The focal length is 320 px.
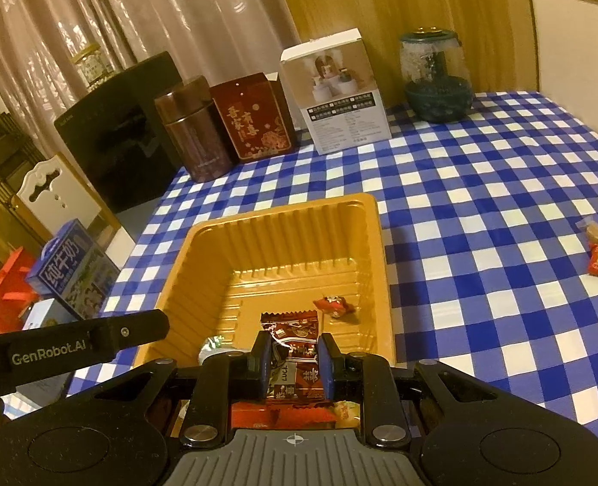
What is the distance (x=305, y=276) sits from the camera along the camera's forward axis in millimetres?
350

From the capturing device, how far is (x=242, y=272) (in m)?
0.381

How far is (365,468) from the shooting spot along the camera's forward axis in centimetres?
4.5

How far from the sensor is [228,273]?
38.0 centimetres

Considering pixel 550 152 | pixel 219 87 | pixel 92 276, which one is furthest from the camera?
pixel 92 276

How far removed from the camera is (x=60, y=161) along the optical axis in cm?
114.6

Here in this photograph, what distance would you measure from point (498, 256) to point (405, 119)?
1.198 feet

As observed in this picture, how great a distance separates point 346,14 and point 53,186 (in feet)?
4.318

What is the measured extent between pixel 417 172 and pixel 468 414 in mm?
410

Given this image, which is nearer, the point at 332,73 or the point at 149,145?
the point at 332,73

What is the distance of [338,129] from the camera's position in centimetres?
51.0

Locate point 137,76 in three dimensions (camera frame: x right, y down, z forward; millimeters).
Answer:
(-406, -432, 665)

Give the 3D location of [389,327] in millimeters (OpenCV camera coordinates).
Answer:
(61, 56, 205)

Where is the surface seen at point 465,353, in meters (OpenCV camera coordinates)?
(0.136, 0.088, 0.224)

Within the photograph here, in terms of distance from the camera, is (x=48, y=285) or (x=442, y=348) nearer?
(x=442, y=348)

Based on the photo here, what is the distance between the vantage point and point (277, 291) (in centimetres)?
34.6

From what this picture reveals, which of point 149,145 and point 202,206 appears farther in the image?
point 149,145

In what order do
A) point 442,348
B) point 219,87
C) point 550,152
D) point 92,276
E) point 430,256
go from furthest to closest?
point 92,276 > point 219,87 > point 550,152 > point 430,256 > point 442,348

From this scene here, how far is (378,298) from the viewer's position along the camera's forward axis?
227mm

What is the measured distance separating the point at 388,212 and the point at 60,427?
0.378m

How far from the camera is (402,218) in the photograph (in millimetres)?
366

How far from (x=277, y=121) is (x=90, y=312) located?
72.2 cm

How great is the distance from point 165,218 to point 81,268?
0.446m
